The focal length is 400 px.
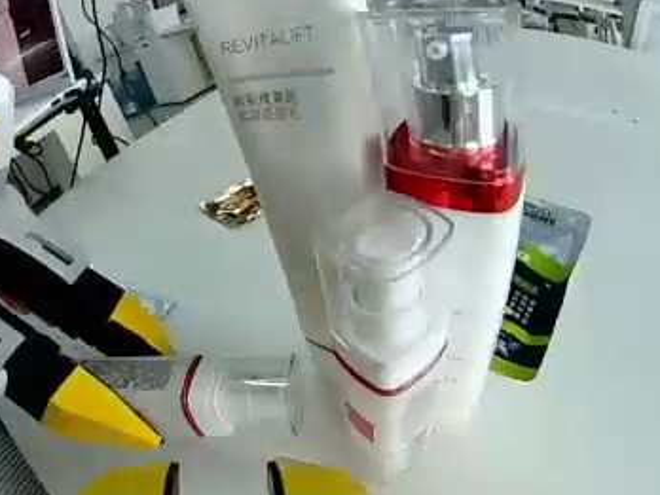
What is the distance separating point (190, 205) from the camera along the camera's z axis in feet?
1.21

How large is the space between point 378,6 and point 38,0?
625 mm

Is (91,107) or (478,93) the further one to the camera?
(91,107)

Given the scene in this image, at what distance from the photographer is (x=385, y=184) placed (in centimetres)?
10.9

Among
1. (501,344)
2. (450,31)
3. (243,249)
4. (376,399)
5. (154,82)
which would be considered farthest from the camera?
(154,82)

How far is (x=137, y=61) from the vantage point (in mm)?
3310

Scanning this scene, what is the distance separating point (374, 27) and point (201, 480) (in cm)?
19.4

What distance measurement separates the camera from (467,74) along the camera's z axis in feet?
0.27

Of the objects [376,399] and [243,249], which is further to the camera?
[243,249]

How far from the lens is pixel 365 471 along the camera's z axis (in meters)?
0.16

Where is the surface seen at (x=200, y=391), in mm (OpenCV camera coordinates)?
(-47, 53, 135)

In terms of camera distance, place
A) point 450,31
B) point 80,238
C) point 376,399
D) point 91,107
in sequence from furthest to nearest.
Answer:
point 91,107, point 80,238, point 376,399, point 450,31

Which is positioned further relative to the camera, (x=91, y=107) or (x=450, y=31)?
(x=91, y=107)

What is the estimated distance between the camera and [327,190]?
12.1cm

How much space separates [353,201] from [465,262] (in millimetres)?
38

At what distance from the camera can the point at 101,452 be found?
0.570 ft

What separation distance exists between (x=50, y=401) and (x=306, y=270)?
10.6 centimetres

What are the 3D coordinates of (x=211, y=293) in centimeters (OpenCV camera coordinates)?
(-8.1, 3.1, 26.6)

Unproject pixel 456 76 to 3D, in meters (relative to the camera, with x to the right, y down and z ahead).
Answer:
(0.031, -0.039, 0.084)

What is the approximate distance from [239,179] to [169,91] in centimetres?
359.5

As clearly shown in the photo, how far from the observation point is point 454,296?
0.11m

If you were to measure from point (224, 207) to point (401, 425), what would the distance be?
27.7 centimetres

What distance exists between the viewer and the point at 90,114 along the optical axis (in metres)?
0.63
